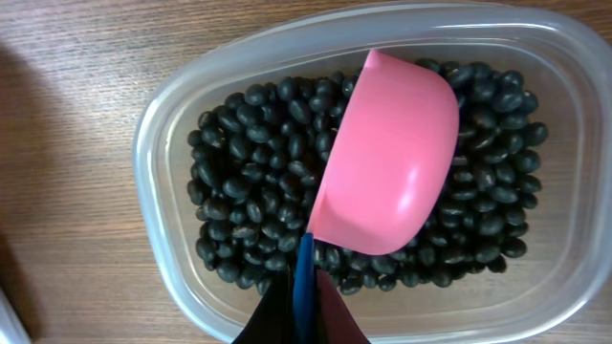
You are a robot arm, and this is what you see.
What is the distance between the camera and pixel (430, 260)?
13.1 cm.
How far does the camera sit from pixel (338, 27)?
9.3 cm.
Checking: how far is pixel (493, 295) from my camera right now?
19.2 cm.
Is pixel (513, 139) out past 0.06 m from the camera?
Yes.
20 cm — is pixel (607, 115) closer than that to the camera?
Yes.
